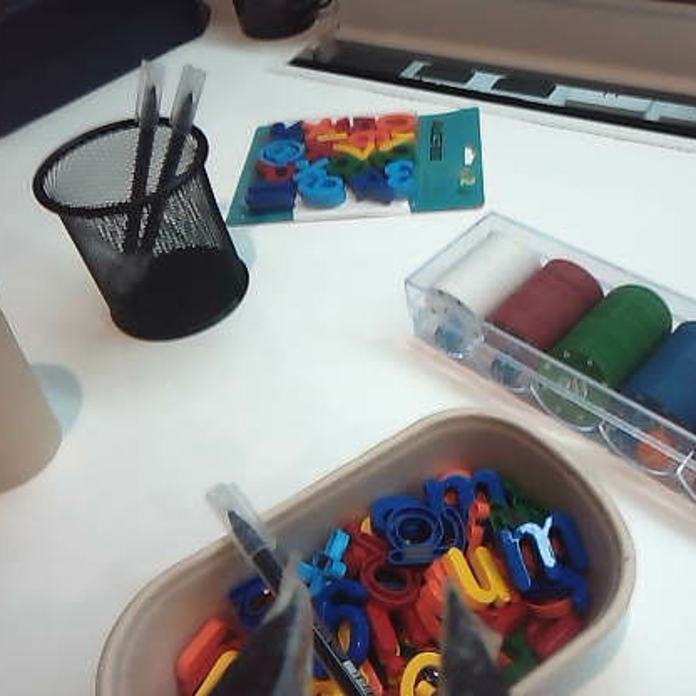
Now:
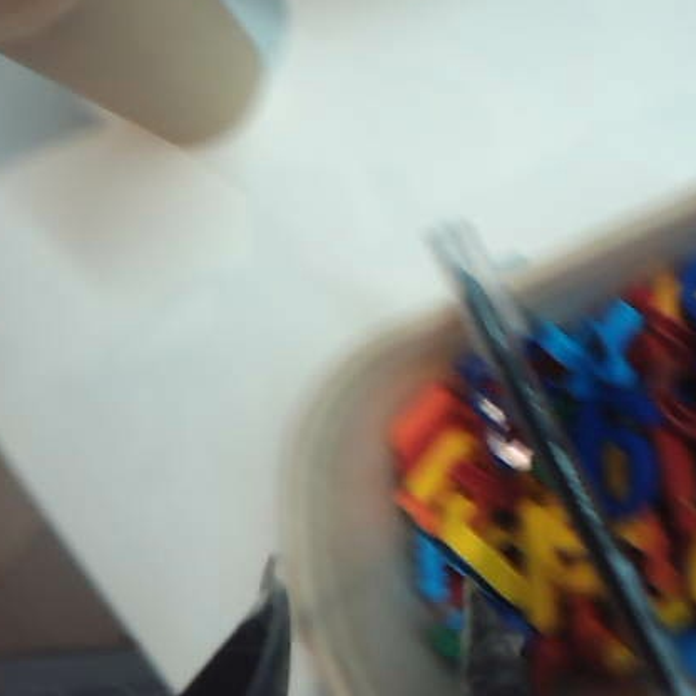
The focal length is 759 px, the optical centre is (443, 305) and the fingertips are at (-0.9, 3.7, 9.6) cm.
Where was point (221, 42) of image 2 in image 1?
[33, 418]
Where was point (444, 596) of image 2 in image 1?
out of view
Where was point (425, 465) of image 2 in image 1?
[206, 682]
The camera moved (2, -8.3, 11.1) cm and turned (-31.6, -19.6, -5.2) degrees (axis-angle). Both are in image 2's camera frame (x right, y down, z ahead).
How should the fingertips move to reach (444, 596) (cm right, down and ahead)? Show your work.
Same point in image 1: out of view, so can't triangulate
Depth by eye ≈ 20.4 cm
Right of the camera = (x - centre x) * depth / focal length = (444 - 443) * 20.4 / 759 = 0.0 cm
Down from the camera = (y - centre y) * depth / focal length = (596 - 305) * 20.4 / 759 = 7.8 cm
From the fingertips = (right, down, depth) - fingertips = (0.0, 7.8, 20.4) - (-0.9, 3.7, 9.6) = (0.9, 4.1, 10.8) cm
Between the fingers? no
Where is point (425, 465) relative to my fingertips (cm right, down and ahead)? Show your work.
Same point in image 1: (206, 682)
Lens distortion: small
Without the rotation = (206, 682) rotated by (31.6, 19.6, 5.2) degrees = (477, 219)
Shift in y = 219 - 465 = -246 px
Pixels from centre = 219 - 305 = -86 px
Depth = (focal length * move down - pixels from centre * move ahead) / shift = (759 * (-8.3) - (-86) * 11.1) / (-246) = (-6299.7 - (-954.6)) / (-246) = -5345.1 / (-246) = 21.7 cm
Right of the camera = (x - centre x) * depth / focal length = (425 - 443) * 21.7 / 759 = -0.5 cm
Down from the camera = (y - centre y) * depth / focal length = (465 - 305) * 21.7 / 759 = 4.6 cm
From the fingertips = (right, down, depth) - fingertips = (-0.5, 4.6, 21.7) - (-0.9, 3.7, 9.6) = (0.4, 0.9, 12.1) cm
Between the fingers? no
